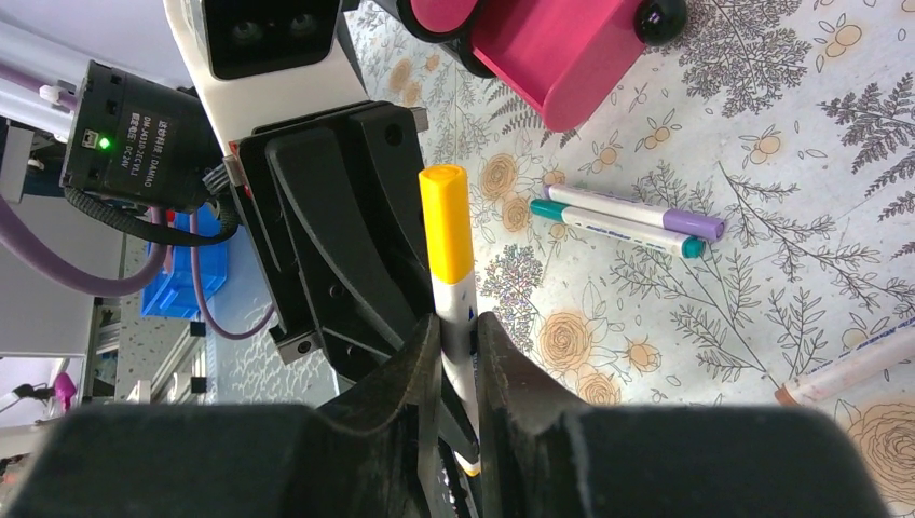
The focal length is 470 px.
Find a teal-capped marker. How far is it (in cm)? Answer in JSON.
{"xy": [681, 245], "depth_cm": 25.8}
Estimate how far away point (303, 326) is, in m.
0.199
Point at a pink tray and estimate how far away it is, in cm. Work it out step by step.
Location: (557, 49)
Edge pixels: (487, 65), (630, 65)
Size in pixels = 630 − 487 = 143 px
Actual size ≈ 10.2 cm
Depth = focal length × actual size ÷ size in pixels = 470 × 10.2 ÷ 143 = 33.5 cm
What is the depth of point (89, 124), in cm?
18.3
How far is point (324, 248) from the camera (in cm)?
15.5
